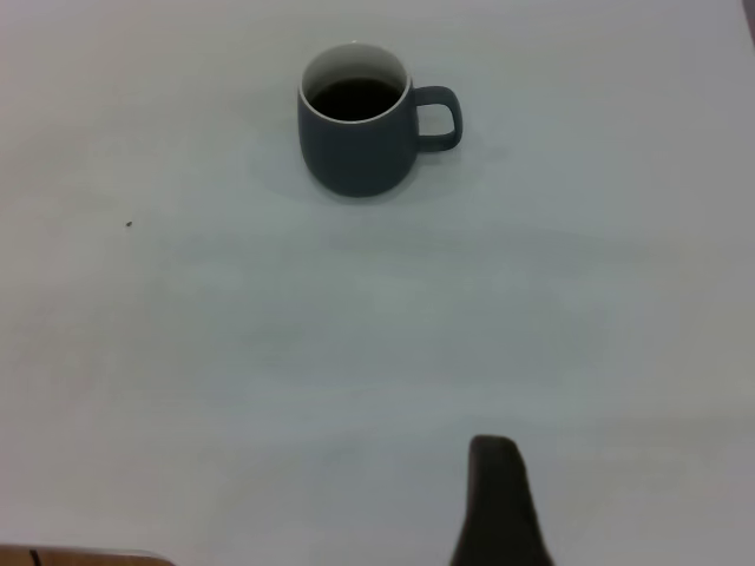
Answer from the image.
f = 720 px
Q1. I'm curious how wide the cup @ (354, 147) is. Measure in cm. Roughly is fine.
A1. 10 cm

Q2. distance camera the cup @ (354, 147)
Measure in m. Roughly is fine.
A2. 0.52 m

